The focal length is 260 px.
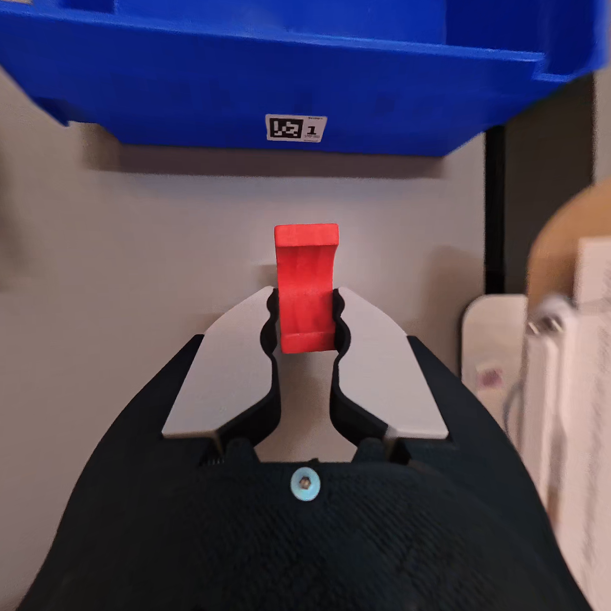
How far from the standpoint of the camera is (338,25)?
0.209 m

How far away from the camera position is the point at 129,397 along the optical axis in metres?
0.198

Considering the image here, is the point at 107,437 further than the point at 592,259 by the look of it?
No

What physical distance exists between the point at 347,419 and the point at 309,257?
0.264 feet

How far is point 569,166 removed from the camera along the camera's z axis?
242 mm

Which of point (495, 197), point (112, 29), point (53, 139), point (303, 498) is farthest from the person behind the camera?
point (495, 197)

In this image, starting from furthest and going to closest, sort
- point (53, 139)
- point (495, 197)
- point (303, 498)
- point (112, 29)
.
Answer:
point (495, 197) > point (53, 139) > point (112, 29) > point (303, 498)

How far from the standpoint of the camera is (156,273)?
7.83 inches

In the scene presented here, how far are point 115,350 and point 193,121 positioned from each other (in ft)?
0.565

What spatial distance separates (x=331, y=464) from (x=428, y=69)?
17.2 cm

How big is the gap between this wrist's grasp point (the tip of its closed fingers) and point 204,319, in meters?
0.102

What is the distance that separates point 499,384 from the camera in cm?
23.2

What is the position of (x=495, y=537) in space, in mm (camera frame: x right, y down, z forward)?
(32, 39, 43)

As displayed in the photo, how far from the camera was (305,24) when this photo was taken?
206mm

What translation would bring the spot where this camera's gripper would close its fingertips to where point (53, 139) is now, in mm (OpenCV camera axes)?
(-184, -114, 42)

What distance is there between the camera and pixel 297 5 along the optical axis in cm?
20.5

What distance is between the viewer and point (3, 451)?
187 millimetres

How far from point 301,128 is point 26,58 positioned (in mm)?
136

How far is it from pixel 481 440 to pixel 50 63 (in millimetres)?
219

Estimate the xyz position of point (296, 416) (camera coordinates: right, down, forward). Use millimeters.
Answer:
(-8, 93, 215)

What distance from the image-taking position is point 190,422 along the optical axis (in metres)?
0.065

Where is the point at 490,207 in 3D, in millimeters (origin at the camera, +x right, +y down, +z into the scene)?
(171, -90, 237)

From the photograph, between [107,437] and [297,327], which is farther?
[297,327]

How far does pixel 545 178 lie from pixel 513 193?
0.121 feet

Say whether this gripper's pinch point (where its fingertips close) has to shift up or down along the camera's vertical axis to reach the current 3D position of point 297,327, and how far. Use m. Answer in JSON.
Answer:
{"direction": "down", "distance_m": 0.019}

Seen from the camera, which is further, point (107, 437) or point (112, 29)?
point (112, 29)

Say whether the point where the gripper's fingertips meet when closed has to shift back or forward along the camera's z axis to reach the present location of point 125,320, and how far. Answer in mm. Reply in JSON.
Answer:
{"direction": "forward", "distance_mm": 52}
